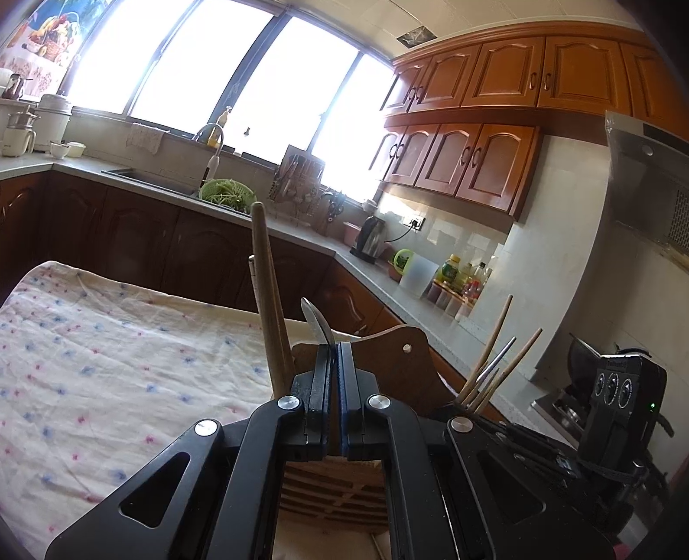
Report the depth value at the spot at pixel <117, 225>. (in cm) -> 77.4 cm
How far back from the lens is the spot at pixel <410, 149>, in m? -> 1.428 m
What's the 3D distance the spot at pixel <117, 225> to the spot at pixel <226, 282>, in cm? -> 55.8 cm
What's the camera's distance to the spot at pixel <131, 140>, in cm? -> 100.7 cm
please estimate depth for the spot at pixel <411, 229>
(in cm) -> 168.2 cm
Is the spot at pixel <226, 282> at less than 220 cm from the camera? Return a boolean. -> True
